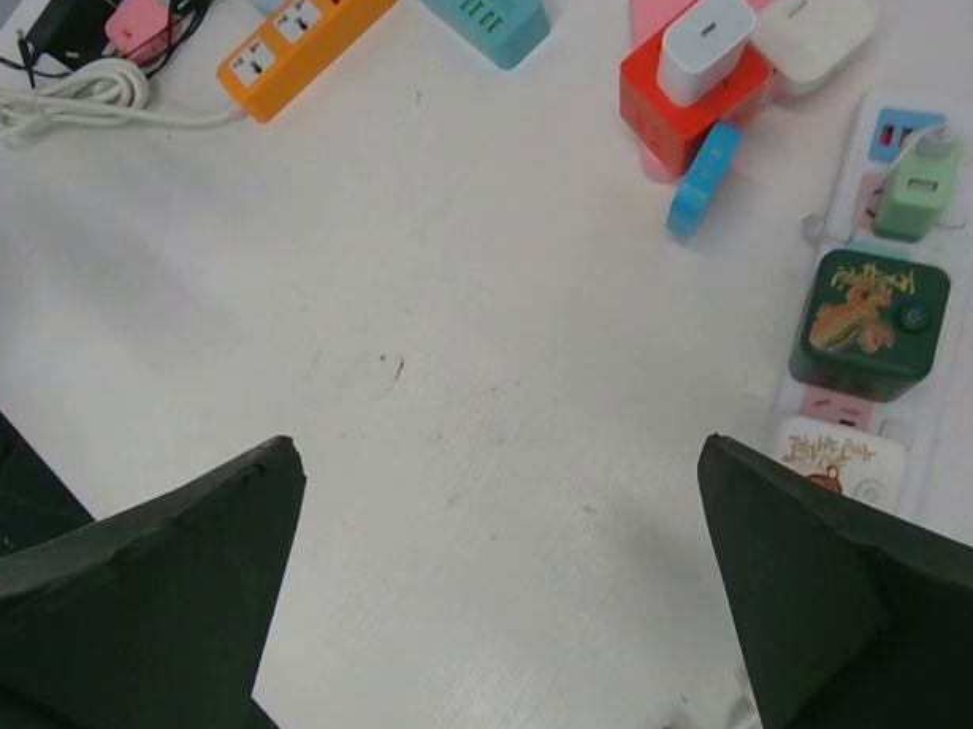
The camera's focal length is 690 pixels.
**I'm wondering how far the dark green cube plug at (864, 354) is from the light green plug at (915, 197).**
0.093m

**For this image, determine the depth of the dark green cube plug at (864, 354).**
0.307m

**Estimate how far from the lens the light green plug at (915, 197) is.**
0.336m

